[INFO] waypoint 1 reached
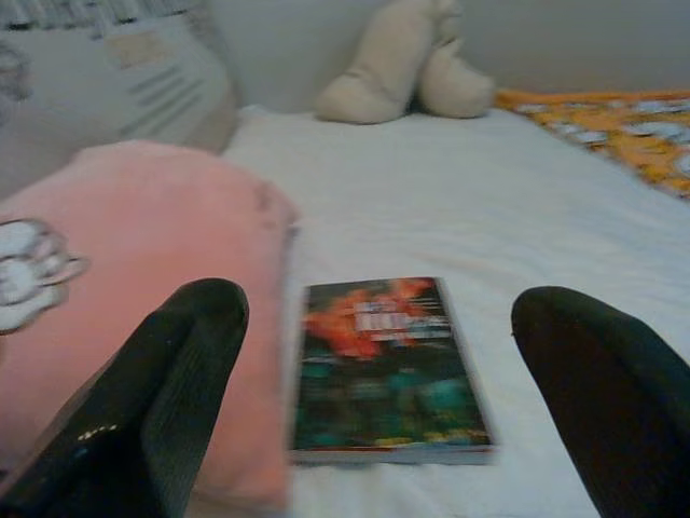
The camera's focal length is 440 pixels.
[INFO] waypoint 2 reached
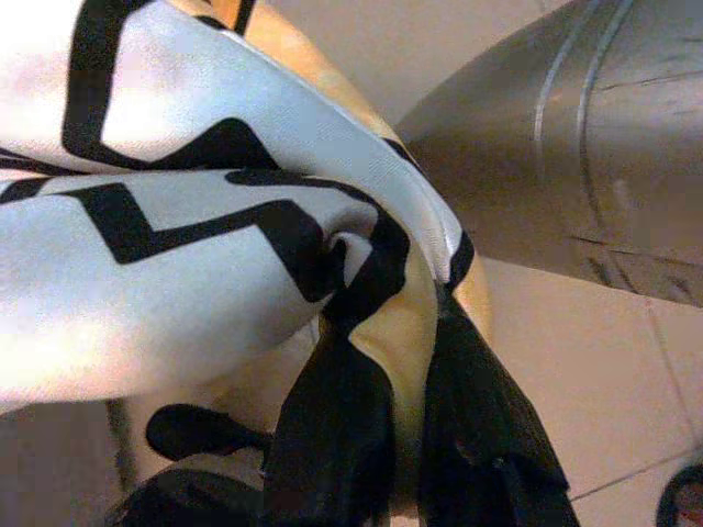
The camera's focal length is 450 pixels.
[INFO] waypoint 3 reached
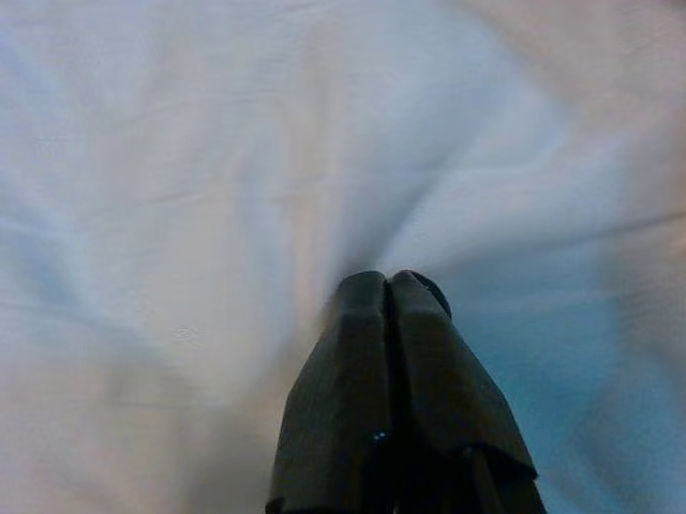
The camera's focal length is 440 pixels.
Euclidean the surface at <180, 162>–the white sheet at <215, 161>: 1 centimetre.
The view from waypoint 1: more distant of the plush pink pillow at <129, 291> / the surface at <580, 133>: The surface at <580, 133>.
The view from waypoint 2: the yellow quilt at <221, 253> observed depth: 6 centimetres.
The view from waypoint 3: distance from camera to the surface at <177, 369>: 10 centimetres.
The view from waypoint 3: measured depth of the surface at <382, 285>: 9 centimetres.
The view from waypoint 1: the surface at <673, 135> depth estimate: 98 centimetres.
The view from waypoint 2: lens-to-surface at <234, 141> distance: 8 centimetres.
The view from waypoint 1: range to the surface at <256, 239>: 40 centimetres.
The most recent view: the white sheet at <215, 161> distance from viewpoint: 10 centimetres.
